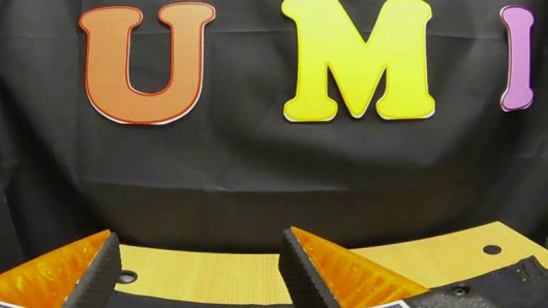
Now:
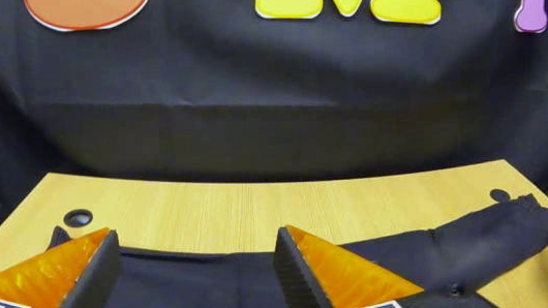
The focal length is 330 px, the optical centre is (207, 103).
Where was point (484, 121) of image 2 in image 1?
[477, 192]
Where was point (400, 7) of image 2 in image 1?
[401, 107]
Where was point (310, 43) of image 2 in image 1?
[327, 141]
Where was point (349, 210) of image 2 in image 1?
hidden
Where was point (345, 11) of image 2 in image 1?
[356, 114]
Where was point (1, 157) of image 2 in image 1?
[46, 222]
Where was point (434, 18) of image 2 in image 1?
[430, 112]
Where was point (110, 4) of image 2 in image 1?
[163, 104]
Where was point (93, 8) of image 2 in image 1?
[148, 106]
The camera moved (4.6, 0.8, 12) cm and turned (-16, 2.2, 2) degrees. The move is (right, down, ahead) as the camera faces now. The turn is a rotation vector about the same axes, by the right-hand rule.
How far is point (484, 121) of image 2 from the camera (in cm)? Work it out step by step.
Match in image 1: (477, 192)
Lens distortion: too large to triangulate
Depth by eye: about 52.5 cm
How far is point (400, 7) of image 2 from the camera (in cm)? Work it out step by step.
Match in image 1: (401, 107)
Lens distortion: too large to triangulate
Depth by eye: about 45.8 cm
